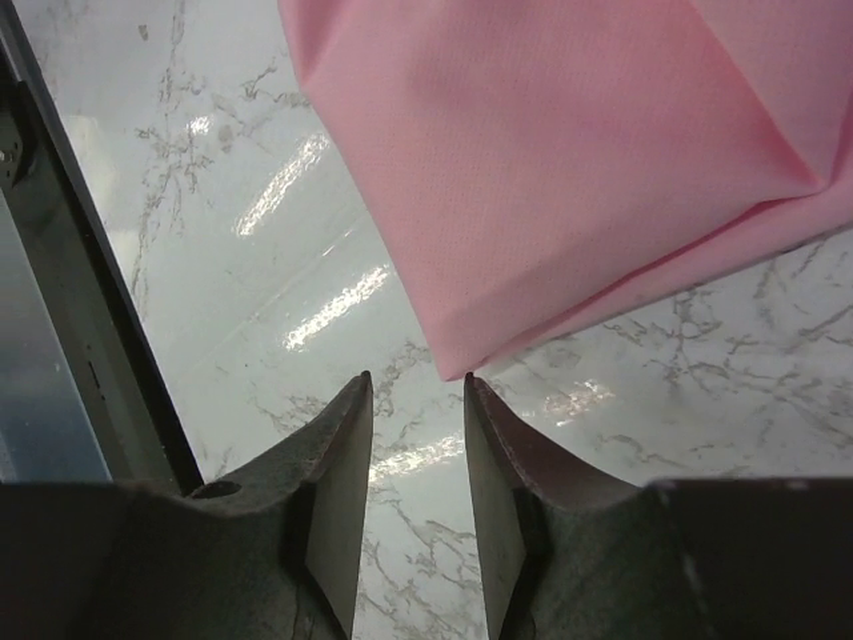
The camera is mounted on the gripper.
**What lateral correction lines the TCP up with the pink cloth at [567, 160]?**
That's 40mm right.

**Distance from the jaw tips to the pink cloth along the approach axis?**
Around 41mm forward.

